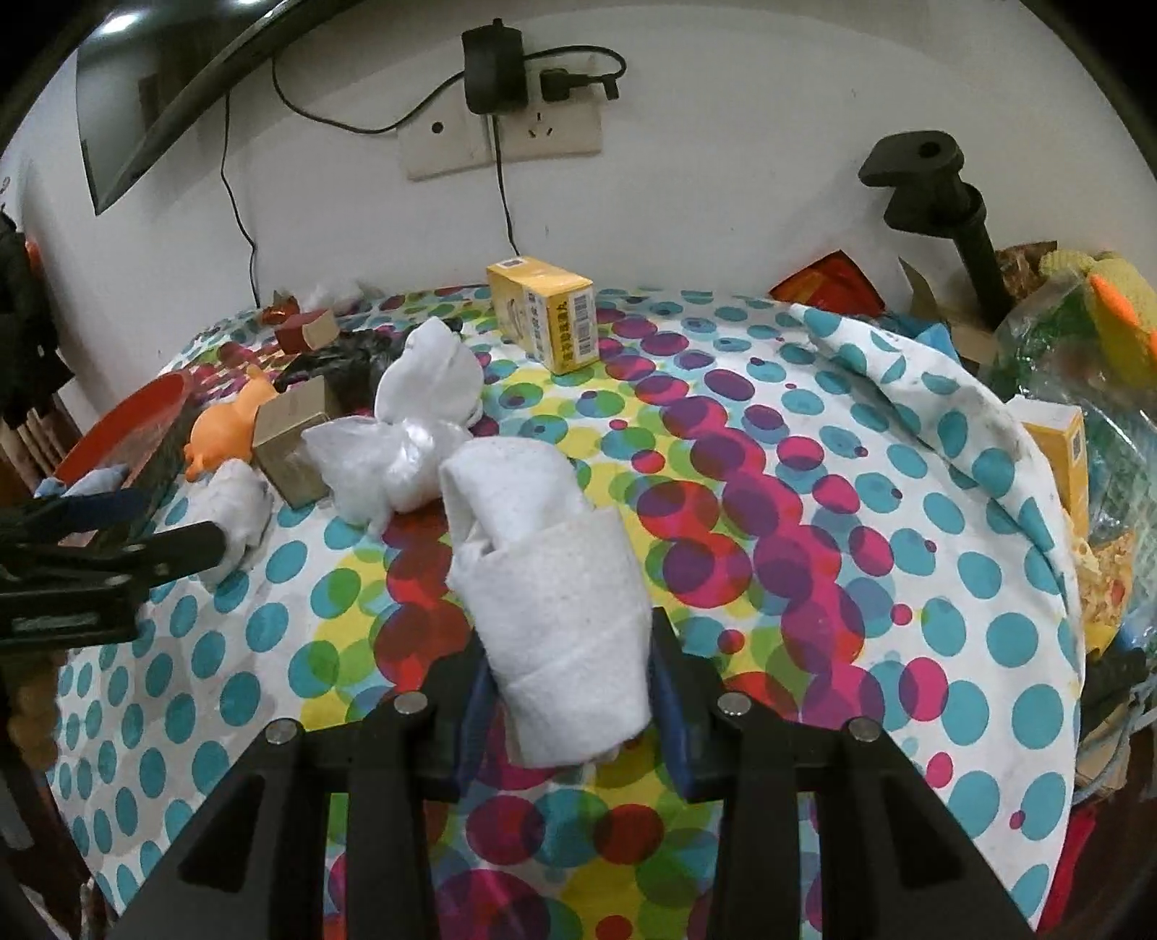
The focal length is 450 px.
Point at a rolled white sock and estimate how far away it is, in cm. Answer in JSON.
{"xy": [550, 579], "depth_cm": 9.3}
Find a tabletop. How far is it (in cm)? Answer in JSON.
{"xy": [832, 505], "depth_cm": 16.1}
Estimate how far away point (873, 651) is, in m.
0.118
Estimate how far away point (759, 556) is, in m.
0.151
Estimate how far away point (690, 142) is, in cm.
23.2
